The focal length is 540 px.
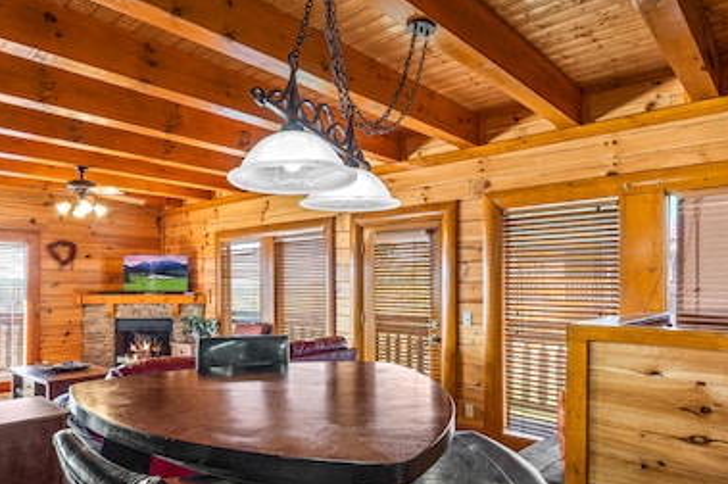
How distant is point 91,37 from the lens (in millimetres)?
2629

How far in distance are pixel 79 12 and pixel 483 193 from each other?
2.94 meters

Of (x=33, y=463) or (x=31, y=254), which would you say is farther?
(x=31, y=254)

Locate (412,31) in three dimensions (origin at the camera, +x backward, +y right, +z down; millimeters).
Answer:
(-2366, 182, -870)

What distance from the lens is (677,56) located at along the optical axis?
2.82 meters

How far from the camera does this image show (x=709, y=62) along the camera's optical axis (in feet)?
10.1

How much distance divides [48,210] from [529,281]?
5.60 metres

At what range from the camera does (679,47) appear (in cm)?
270

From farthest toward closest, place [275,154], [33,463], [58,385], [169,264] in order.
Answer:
[169,264] → [58,385] → [33,463] → [275,154]

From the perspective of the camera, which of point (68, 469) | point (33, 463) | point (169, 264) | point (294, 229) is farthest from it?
point (169, 264)

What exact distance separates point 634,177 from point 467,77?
3.99 ft

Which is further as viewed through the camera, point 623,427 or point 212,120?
point 212,120

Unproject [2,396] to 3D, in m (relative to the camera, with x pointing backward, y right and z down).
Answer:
(-5.59, -4.15, 1.78)

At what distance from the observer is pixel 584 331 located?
2.20 m

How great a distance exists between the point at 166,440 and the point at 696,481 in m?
1.86

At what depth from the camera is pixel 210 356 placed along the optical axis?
194cm

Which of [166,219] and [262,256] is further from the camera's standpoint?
[166,219]

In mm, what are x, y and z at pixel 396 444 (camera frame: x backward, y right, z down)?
(-1059, 60, 409)

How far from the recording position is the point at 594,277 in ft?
12.3

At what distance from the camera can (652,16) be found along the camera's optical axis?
238cm

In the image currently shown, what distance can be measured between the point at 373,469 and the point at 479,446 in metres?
0.73

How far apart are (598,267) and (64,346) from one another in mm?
5975

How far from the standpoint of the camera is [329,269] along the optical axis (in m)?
5.18
